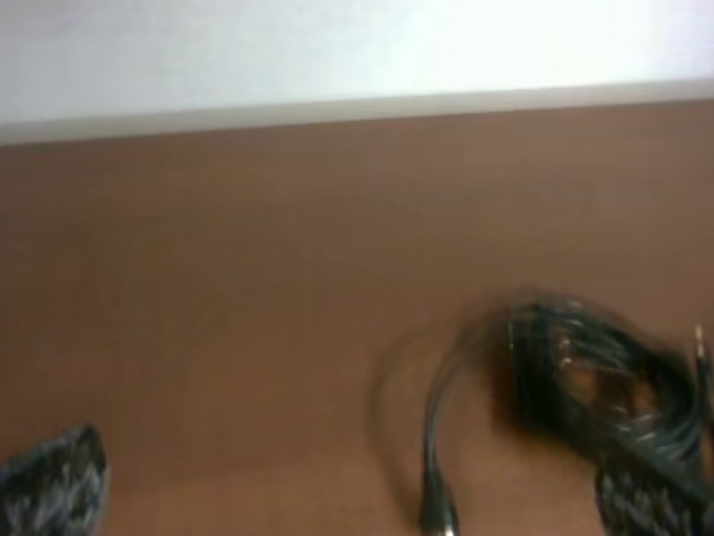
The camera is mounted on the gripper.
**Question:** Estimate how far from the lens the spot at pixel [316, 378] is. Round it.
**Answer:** Approximately 36cm.

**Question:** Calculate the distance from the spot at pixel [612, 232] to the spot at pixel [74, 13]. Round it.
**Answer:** Approximately 55cm.

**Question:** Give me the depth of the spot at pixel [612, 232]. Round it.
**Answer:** Approximately 47cm.

